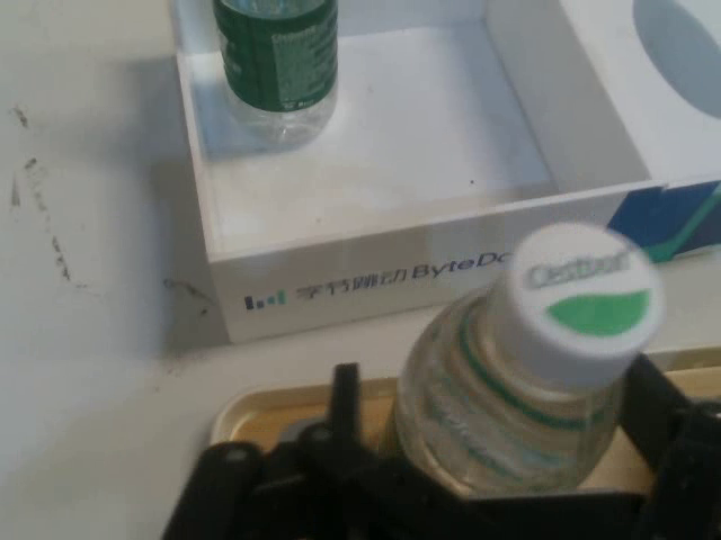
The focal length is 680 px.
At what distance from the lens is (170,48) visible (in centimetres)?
43.1

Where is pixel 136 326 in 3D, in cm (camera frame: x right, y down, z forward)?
(-11.0, 2.8, 33.7)

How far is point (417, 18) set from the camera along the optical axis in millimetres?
442

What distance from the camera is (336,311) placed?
328 mm

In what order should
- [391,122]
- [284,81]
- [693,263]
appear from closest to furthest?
[284,81] → [693,263] → [391,122]

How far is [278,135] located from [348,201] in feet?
0.177

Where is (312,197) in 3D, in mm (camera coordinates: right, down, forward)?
(-27, -40, 377)

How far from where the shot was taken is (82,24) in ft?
1.438

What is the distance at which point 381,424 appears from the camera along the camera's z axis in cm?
31.5

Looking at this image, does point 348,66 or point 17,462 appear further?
point 348,66

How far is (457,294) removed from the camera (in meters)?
0.344

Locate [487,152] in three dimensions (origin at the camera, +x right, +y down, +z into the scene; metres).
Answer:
(0.074, -0.069, 0.400)

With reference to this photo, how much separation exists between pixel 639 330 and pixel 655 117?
216mm

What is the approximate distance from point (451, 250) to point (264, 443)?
0.121 metres

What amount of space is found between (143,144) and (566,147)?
0.237 meters

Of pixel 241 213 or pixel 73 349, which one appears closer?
pixel 73 349

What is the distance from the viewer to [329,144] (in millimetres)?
397

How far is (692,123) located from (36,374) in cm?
32.8

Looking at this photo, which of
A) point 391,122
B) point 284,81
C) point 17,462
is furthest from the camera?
point 391,122

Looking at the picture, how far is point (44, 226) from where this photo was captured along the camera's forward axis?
36.3 centimetres

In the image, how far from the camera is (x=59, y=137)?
39.2cm

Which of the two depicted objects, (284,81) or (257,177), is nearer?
(284,81)

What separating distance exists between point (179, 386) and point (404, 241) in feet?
0.425
